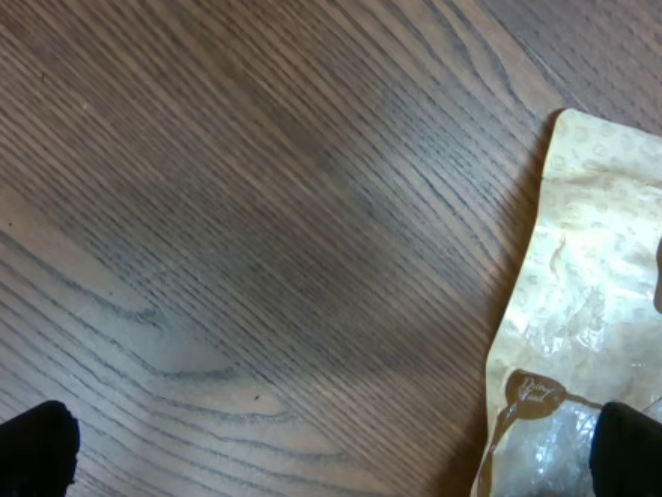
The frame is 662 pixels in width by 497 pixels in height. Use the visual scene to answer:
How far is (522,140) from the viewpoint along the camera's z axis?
0.183 m

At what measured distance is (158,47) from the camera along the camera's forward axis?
17.1 cm

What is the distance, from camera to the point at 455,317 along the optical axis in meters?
0.197

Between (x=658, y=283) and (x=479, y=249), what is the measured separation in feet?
0.243

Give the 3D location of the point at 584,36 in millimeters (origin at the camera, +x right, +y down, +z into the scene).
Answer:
(91, -76, 175)

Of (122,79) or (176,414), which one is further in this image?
(176,414)

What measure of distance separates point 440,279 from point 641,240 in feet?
0.261

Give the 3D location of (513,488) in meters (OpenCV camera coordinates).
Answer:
(0.080, 0.105, 0.211)

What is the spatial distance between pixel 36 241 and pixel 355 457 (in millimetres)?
156

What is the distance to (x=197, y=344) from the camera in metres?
0.196

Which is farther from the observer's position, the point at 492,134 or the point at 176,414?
the point at 176,414

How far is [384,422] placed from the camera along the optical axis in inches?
8.13

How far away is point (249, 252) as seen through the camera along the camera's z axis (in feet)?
0.618

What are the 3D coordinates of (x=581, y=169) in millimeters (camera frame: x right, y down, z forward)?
(94, -30, 185)

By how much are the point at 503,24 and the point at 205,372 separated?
17.4cm

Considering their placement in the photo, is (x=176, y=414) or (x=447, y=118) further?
(x=176, y=414)

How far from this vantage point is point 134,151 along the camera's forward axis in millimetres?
179

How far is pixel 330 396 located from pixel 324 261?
0.059 meters

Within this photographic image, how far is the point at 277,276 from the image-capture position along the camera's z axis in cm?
19.1

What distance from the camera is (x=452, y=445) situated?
0.210 meters

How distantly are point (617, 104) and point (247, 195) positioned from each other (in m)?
0.141
